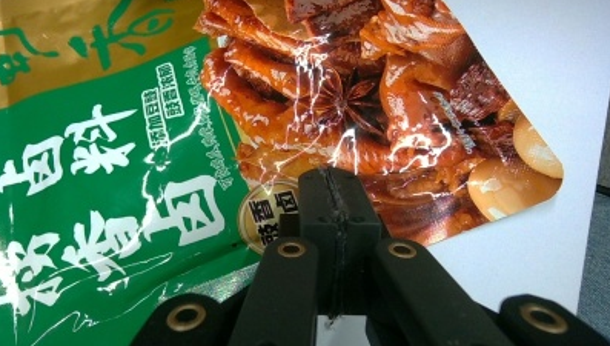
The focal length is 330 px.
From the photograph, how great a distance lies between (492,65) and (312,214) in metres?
0.11

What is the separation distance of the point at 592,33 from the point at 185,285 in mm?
192

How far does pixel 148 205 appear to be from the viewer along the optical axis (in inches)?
4.36

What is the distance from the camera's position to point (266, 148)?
11.7 cm

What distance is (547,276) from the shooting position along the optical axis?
109 mm

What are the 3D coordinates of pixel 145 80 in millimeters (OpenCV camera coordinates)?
(-63, -36, 129)

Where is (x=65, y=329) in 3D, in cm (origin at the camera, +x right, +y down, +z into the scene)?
(-7.3, 4.8, 9.9)

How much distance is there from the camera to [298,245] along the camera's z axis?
0.07m

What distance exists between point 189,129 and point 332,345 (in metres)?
0.09

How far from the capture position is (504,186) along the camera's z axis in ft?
0.38

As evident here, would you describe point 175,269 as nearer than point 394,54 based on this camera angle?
Yes

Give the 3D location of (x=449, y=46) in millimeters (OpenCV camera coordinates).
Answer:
(57, -50, 133)

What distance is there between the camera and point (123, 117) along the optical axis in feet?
0.40

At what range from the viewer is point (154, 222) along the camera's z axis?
0.11 metres

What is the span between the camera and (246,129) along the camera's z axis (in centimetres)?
12.0

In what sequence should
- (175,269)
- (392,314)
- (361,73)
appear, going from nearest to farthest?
(392,314) < (175,269) < (361,73)

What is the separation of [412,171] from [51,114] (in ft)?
0.45

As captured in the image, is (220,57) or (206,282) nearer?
(206,282)

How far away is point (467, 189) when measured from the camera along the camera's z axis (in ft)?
0.38

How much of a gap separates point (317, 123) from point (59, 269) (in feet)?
0.32

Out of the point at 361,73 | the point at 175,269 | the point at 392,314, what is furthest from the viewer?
the point at 361,73

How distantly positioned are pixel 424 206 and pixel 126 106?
0.378 feet

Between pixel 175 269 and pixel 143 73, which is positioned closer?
pixel 175 269
